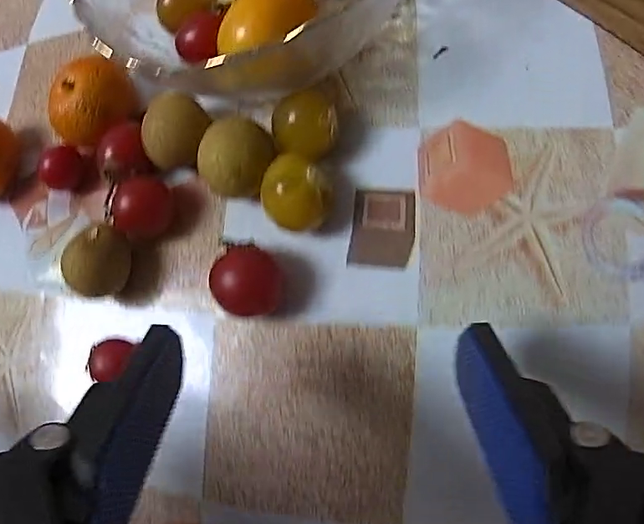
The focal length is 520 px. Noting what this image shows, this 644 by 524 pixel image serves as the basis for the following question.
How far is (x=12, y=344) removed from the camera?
190 millimetres

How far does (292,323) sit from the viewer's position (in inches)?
6.39

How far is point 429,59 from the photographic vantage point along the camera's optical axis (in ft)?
0.545

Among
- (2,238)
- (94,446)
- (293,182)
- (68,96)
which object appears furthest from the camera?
(2,238)

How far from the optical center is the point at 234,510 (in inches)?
6.11

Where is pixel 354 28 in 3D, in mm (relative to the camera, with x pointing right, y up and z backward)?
(10, 67, -139)

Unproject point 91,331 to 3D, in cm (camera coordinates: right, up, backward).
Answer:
(-8.7, -2.8, -18.1)

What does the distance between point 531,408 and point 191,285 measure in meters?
0.123

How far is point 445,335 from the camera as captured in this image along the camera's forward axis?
150 millimetres

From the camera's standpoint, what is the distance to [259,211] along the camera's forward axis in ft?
0.564

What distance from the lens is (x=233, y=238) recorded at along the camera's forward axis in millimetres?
173

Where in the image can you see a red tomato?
[111, 358]

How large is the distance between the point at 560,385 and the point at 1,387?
0.215 meters

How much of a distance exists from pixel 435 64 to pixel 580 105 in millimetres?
53

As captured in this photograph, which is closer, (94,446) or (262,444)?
(94,446)

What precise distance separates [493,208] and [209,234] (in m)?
0.095

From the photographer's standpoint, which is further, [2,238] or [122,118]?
[2,238]

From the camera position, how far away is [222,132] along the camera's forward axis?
155 millimetres
